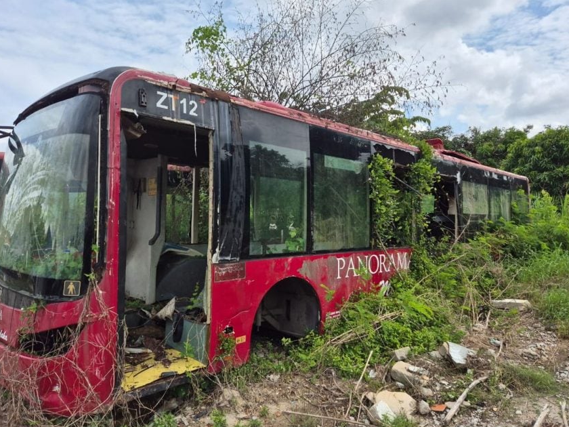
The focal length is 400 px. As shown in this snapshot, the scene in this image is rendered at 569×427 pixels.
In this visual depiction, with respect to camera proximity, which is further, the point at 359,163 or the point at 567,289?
the point at 567,289

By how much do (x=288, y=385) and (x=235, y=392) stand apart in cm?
57

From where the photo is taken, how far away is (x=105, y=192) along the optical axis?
284cm

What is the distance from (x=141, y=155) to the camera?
16.5ft

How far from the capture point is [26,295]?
2.86 metres

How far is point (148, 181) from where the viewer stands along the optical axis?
5.00m

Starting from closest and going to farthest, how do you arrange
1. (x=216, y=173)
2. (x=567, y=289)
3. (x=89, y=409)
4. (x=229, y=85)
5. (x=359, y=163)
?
(x=89, y=409) < (x=216, y=173) < (x=359, y=163) < (x=567, y=289) < (x=229, y=85)

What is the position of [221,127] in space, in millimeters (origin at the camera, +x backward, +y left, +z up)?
(-3522, 557, 760)

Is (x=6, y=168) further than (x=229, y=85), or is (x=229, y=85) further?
(x=229, y=85)

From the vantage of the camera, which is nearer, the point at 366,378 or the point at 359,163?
the point at 366,378

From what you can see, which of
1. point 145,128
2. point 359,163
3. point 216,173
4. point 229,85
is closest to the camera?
point 216,173

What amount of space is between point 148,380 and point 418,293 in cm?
383

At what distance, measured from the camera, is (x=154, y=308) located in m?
4.56

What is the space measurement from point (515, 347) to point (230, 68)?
8.25 meters

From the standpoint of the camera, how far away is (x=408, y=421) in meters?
3.13

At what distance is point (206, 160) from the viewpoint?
17.9 feet

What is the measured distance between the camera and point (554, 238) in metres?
8.38

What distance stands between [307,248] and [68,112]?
8.21 feet

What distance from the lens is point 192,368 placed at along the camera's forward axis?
334 centimetres

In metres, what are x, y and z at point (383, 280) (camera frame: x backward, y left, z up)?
(-5.38, -1.32, -0.89)

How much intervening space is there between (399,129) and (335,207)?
6191 mm

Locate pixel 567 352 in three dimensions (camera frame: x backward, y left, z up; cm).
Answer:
(-454, -313, -154)

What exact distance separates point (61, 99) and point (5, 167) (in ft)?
3.22
